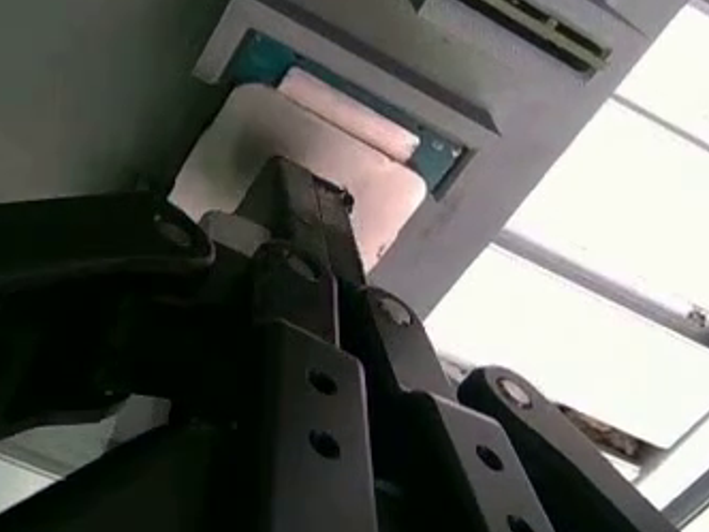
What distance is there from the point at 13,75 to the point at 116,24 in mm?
24

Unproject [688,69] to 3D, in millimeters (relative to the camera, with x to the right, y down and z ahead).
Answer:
(67, -40, 182)

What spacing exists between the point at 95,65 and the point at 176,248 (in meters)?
0.070

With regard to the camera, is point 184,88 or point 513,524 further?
point 184,88

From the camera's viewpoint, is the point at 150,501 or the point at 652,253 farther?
the point at 652,253

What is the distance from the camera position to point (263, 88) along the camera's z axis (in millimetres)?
152

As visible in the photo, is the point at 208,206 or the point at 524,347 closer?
the point at 208,206

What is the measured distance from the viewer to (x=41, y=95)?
16.3 cm

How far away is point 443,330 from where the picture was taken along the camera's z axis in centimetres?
21.1

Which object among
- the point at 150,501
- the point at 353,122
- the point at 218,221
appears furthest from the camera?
the point at 353,122

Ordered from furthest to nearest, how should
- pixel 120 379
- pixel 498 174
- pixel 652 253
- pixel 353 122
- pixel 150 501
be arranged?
1. pixel 652 253
2. pixel 498 174
3. pixel 353 122
4. pixel 120 379
5. pixel 150 501

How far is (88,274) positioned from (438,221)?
101 mm

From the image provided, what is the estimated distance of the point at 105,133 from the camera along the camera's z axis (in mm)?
169

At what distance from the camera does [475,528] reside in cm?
8.6

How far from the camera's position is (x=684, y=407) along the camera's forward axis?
23.1 centimetres

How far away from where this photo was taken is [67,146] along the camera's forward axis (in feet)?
0.557

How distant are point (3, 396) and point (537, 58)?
0.100 meters

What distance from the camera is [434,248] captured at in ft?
0.621

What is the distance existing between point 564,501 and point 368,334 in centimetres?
3.4

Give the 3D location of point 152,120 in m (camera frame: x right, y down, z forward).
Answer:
(-0.041, -0.030, 0.169)

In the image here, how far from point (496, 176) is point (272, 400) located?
0.105 metres

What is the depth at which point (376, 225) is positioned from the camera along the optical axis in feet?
0.555

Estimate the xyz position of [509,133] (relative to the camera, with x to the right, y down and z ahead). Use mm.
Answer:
(31, -27, 176)
